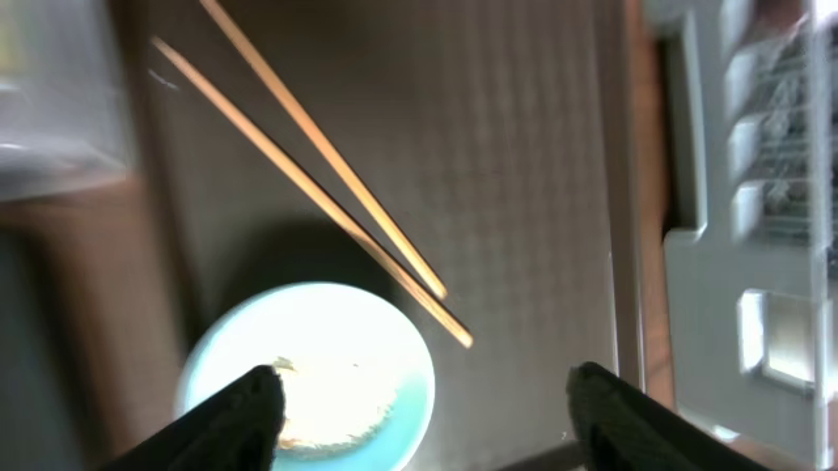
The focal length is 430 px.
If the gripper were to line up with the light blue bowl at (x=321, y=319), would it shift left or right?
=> left
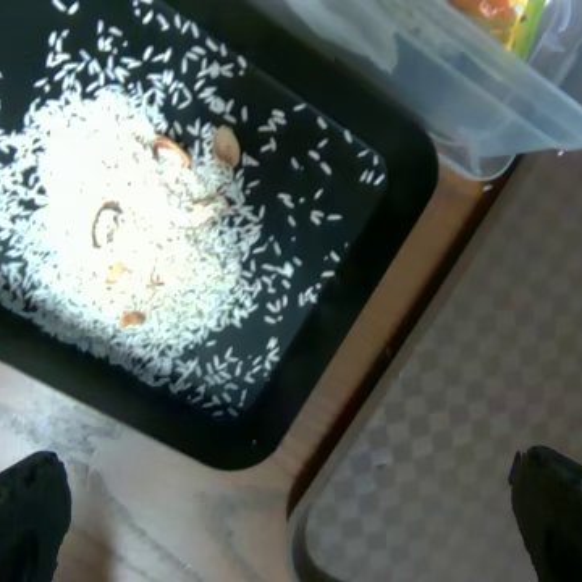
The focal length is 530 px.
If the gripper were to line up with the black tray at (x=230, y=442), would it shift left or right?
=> left
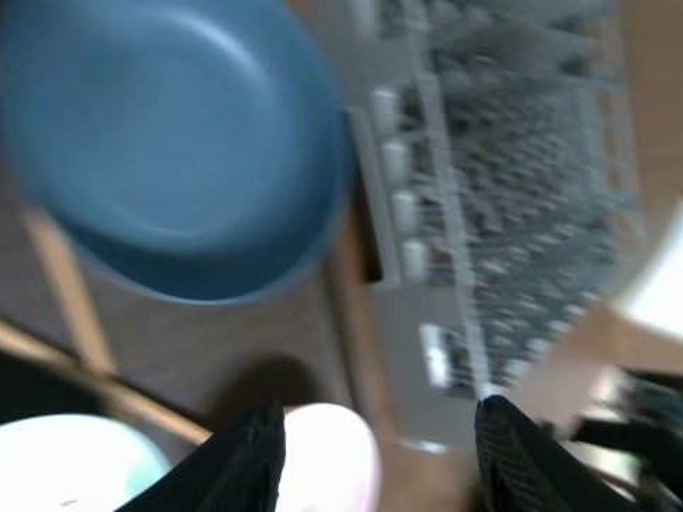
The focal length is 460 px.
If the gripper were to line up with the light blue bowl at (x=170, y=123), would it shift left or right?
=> left
